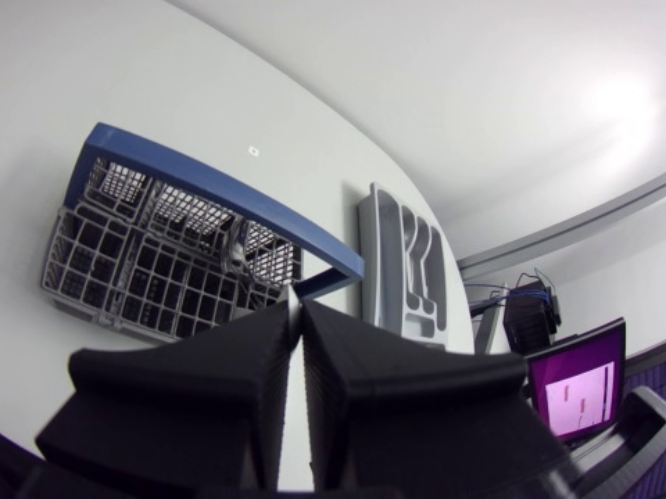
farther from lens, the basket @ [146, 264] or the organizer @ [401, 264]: The organizer.
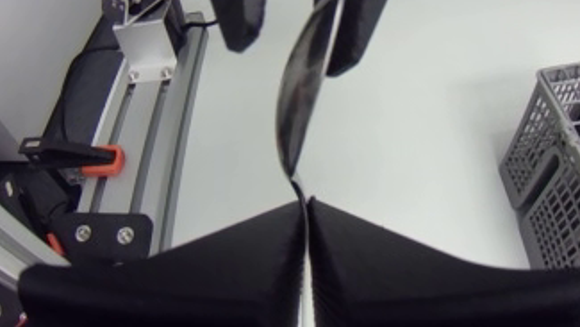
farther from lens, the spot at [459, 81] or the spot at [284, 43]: The spot at [284, 43].
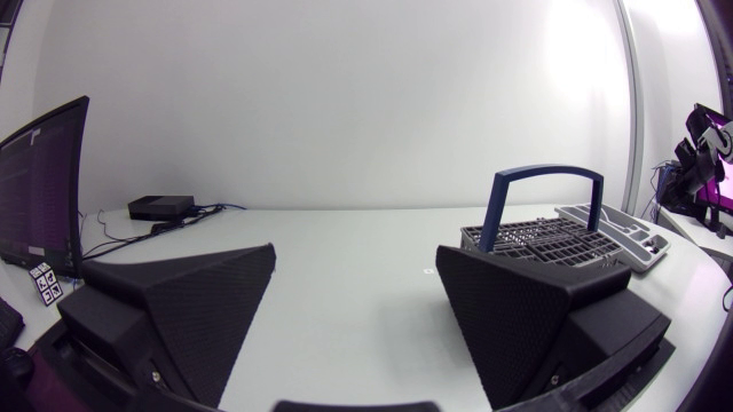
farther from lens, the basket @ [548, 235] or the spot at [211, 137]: The spot at [211, 137].
